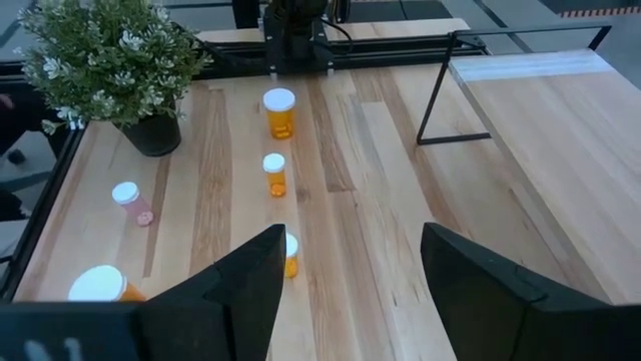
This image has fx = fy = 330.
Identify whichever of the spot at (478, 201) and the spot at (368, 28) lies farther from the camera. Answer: spot at (368, 28)
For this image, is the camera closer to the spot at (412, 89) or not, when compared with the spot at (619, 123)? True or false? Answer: false
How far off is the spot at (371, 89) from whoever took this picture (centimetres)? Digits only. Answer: 59.7
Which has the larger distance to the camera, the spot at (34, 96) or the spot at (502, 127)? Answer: spot at (34, 96)
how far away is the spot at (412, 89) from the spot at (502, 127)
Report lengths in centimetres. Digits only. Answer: 30.2
